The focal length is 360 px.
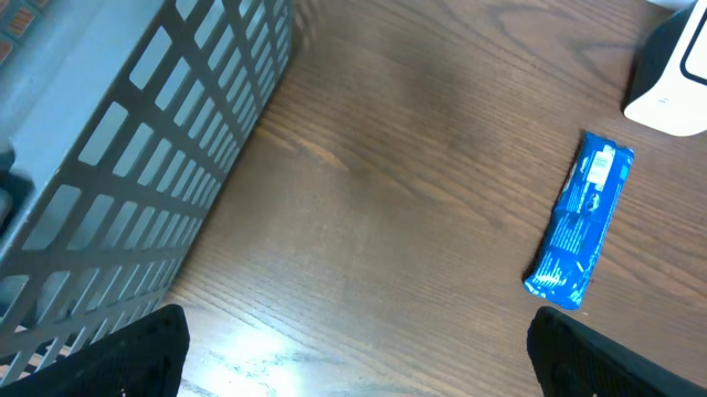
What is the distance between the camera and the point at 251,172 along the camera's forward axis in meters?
0.376

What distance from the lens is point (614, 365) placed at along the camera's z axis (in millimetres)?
66

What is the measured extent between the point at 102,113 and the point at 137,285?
161 mm

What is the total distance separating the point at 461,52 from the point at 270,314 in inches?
14.24

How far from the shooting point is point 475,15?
43.0 centimetres

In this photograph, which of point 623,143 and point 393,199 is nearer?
point 393,199

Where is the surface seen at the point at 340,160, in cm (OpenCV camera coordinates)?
(-1.6, -4.2, 38.7)

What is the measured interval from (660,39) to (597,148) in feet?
0.498

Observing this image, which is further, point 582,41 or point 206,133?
point 582,41

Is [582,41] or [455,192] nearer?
[455,192]

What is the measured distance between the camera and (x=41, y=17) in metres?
0.350

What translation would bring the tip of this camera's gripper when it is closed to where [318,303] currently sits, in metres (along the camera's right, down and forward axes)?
(-0.037, 0.072, 0.266)

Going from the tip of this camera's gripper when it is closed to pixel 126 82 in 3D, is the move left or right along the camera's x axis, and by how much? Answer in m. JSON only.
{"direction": "left", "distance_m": 0.086}

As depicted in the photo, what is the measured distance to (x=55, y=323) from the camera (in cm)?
16.3

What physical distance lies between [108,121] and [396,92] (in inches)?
12.41

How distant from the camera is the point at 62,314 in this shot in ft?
0.548

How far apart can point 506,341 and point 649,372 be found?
0.346m

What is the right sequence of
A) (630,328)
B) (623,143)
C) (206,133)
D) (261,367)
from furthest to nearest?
(623,143) > (630,328) > (261,367) > (206,133)

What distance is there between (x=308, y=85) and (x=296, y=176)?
105mm

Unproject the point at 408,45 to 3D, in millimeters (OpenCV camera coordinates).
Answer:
(61, -179, 416)

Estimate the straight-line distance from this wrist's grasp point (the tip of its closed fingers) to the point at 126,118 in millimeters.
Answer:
125

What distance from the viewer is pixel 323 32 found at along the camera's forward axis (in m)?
0.410

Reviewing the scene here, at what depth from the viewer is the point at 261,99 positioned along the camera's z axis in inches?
12.65

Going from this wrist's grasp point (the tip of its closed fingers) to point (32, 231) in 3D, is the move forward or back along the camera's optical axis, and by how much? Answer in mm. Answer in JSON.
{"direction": "forward", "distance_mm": 28}

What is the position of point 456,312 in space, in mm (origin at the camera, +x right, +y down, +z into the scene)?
(104, 118, 371)

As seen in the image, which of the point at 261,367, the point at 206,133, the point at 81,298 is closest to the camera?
the point at 81,298

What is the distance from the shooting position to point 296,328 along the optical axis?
1.167 ft
